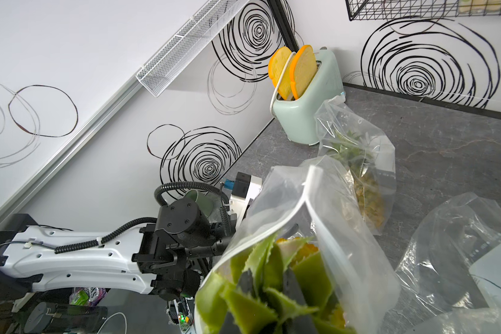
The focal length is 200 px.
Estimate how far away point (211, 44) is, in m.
0.643
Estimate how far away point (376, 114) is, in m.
0.581
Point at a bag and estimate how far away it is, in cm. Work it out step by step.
Pixel: (353, 140)
Edge pixels: (323, 103), (392, 204)
Apparent size = sqrt((392 - 323)^2 + (204 - 103)^2) = 122 px
Actual size: about 22.9 cm
Distance from the camera = focal length * actual size / apparent size = 200 * 22.9 / 122 = 37.5 cm
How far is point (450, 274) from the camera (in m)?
0.315
